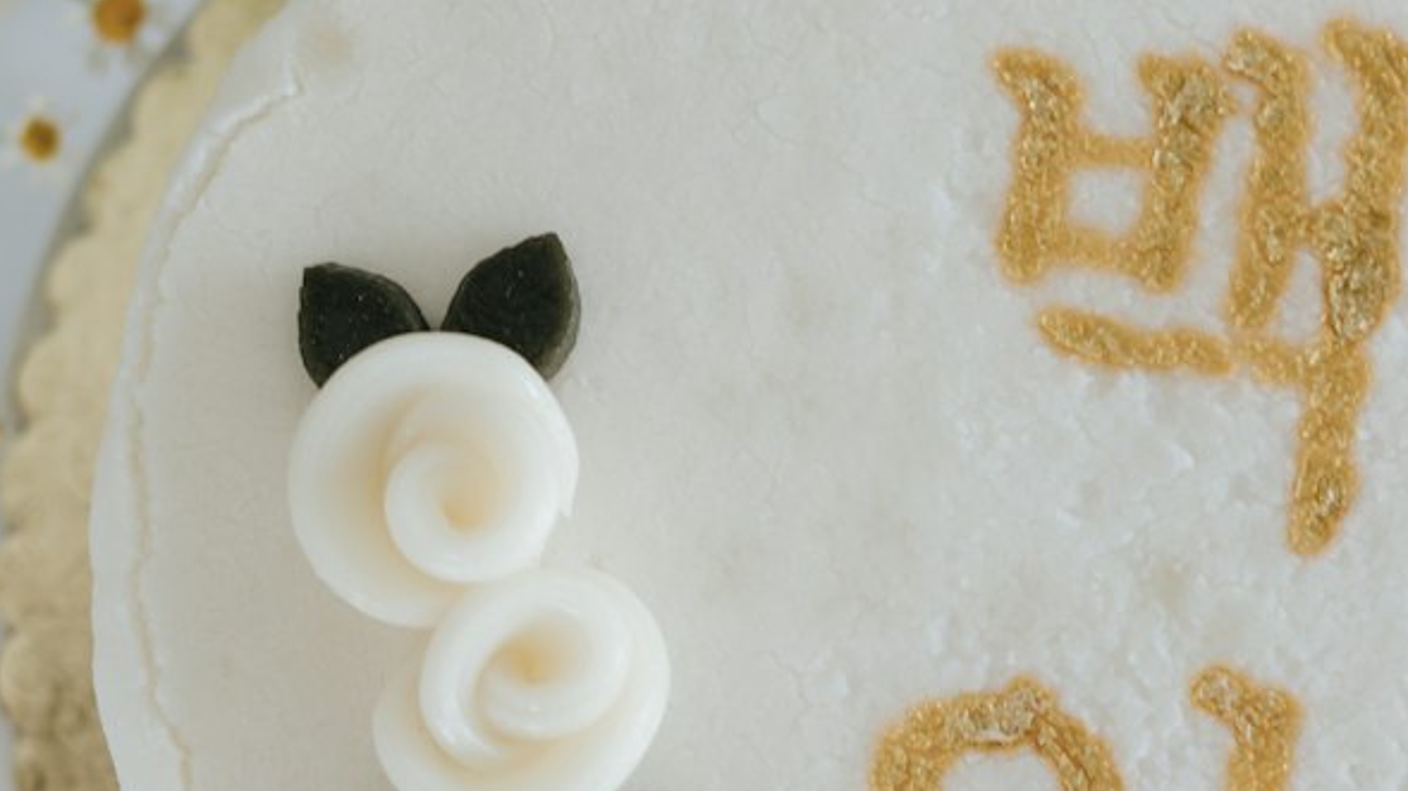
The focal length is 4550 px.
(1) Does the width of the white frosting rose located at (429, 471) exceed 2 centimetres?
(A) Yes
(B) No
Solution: A
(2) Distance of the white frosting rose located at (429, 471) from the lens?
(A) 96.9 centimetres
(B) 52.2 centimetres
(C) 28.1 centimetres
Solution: B
